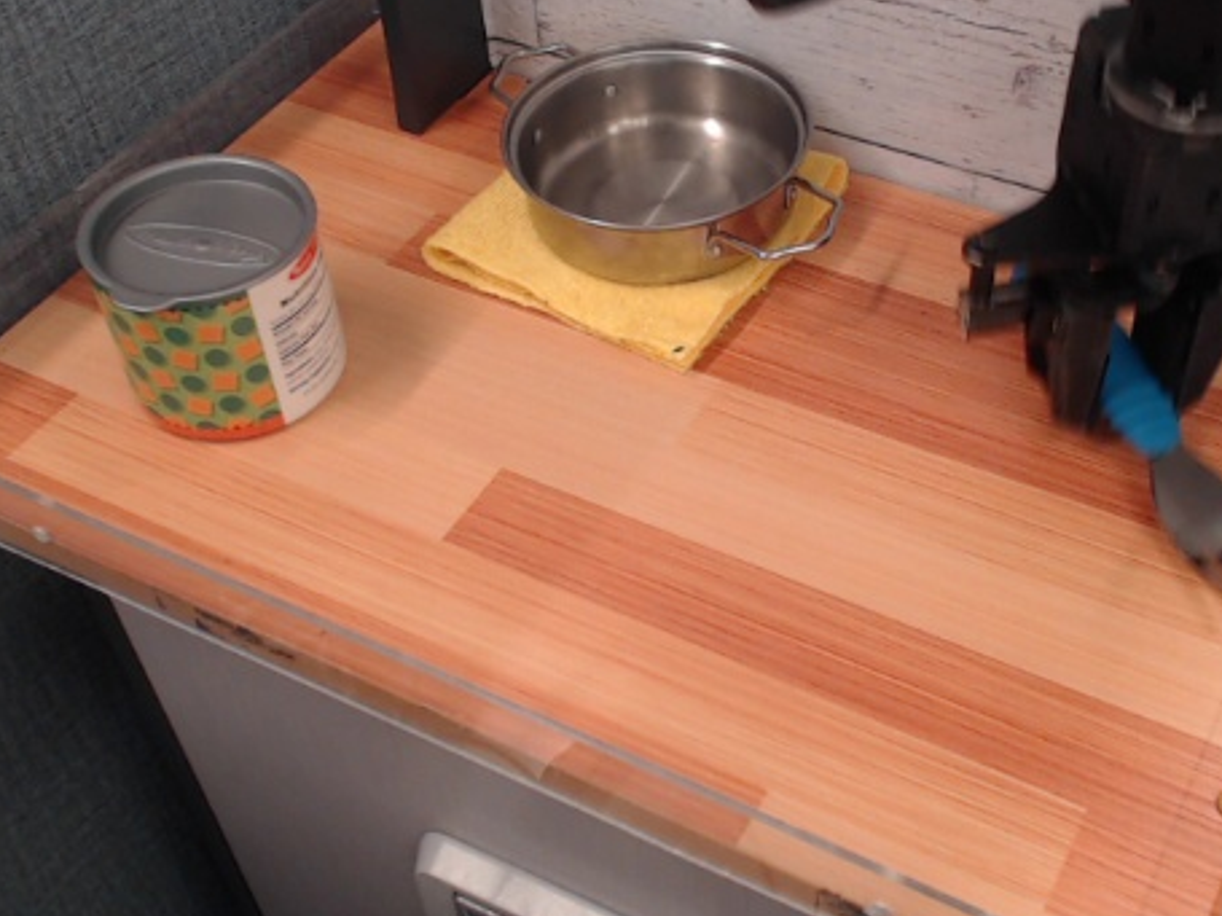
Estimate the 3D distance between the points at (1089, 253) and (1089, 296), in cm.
1.5
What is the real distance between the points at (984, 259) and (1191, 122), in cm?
6.2
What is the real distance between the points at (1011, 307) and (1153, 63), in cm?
7.5
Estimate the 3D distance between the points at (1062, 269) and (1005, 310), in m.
0.018
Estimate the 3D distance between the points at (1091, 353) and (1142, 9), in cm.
9.7
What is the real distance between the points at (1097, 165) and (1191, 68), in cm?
4.8
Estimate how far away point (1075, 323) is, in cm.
42.6
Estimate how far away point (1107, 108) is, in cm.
41.0
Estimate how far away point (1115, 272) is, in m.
0.438
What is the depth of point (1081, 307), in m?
0.425
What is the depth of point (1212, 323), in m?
0.440
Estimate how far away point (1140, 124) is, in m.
0.387
